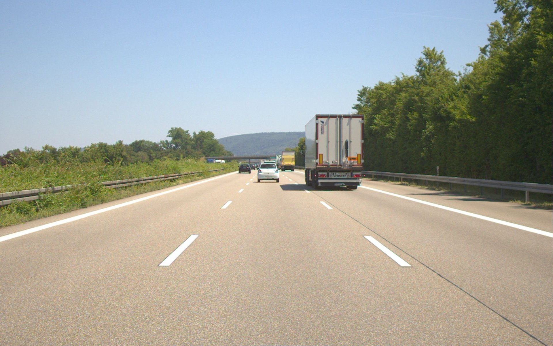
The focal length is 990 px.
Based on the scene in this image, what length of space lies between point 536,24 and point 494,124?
1044 centimetres

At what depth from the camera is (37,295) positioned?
36.4ft

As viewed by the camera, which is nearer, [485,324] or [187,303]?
[485,324]

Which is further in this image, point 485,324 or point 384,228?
point 384,228

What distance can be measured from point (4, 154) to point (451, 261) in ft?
49.4

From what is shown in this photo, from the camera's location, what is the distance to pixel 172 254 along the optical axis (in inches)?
632

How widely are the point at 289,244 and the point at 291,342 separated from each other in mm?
9780

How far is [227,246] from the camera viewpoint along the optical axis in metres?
17.7

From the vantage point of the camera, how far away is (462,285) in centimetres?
1214

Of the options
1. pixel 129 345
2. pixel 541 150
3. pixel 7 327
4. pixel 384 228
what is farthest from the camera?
pixel 541 150

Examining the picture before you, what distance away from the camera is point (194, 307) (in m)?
10.2

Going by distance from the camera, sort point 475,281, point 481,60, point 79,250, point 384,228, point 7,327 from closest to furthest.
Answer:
point 7,327, point 475,281, point 79,250, point 384,228, point 481,60

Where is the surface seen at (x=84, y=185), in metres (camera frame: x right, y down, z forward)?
(-6.17, 0.53, 32.09)

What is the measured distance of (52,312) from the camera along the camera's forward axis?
10.0 metres

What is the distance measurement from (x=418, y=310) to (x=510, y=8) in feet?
124

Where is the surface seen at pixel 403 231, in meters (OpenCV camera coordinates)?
(2.80, 1.34, 21.44)

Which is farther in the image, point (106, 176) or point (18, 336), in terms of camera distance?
point (106, 176)

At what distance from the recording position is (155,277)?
504 inches

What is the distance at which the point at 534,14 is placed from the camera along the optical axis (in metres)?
45.1

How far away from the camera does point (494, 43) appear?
5668 cm

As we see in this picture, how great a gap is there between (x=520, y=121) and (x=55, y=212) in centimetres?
2866

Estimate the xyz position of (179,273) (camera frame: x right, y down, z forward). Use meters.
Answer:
(-1.29, 1.40, 13.33)

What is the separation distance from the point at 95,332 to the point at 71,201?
829 inches
